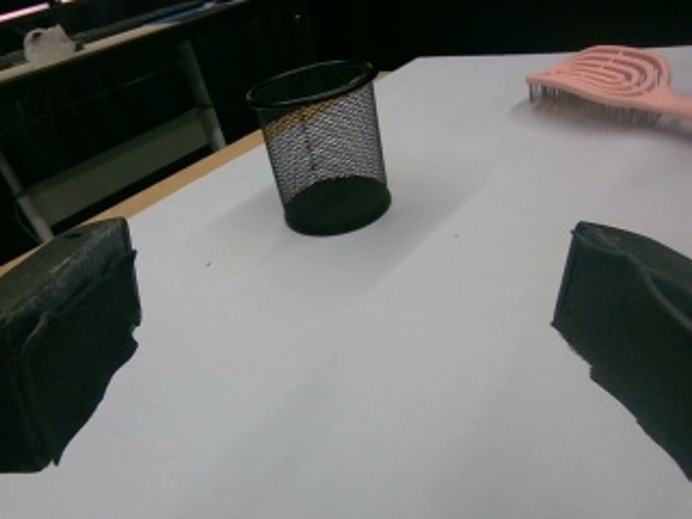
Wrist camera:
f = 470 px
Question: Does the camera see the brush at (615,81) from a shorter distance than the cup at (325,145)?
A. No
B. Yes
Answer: A

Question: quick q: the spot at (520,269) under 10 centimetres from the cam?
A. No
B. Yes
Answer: A

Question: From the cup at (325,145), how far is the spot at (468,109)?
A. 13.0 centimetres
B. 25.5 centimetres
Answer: B

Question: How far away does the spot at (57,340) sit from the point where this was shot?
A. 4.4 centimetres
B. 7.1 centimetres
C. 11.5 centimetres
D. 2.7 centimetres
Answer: B

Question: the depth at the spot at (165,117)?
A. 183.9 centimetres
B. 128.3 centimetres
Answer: A

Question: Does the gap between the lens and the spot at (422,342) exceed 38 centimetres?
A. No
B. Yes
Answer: A

